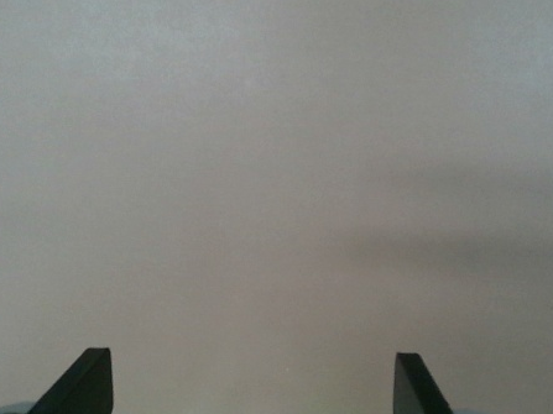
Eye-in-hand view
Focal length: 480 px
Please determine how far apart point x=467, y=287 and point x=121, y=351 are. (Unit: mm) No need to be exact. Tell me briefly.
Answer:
Roughly 470 mm.
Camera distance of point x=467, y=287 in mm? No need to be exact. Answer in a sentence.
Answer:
Point x=467, y=287 sits about 599 mm away.
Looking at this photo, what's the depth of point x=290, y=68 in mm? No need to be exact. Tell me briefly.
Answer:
Maybe 560 mm.
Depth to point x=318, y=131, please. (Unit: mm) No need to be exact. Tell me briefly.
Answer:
573 mm, roughly.
